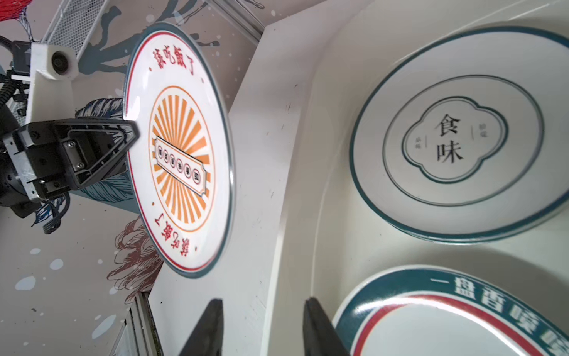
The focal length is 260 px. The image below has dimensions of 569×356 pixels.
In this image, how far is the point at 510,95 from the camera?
219mm

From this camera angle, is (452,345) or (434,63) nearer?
(452,345)

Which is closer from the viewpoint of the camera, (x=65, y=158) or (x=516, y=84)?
(x=516, y=84)

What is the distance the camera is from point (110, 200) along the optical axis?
0.586 meters

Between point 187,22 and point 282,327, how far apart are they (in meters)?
0.646

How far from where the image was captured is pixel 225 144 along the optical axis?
148 mm

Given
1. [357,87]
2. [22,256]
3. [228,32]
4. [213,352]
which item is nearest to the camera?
[213,352]

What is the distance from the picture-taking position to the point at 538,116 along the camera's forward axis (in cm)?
20.3

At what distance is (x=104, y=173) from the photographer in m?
0.256

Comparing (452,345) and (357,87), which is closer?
(452,345)

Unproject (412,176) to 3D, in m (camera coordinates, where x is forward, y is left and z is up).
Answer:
(0.255, -0.118, 0.002)

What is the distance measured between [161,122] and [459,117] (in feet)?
0.856

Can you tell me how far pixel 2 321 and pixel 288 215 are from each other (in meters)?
0.699

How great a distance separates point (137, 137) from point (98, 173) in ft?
0.175

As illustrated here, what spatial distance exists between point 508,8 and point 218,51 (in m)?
0.585

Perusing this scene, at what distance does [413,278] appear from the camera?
218 mm

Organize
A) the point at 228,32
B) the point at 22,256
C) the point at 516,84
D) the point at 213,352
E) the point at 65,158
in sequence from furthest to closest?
1. the point at 228,32
2. the point at 22,256
3. the point at 65,158
4. the point at 516,84
5. the point at 213,352

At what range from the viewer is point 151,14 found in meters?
0.549

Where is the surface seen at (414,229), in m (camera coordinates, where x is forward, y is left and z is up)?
(0.226, -0.105, -0.039)

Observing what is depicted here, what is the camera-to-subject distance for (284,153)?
1.413 feet

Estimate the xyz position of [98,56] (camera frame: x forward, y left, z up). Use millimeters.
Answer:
(509, 398, 244)

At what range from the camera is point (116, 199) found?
59.2 centimetres

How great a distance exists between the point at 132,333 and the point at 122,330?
0.226 ft
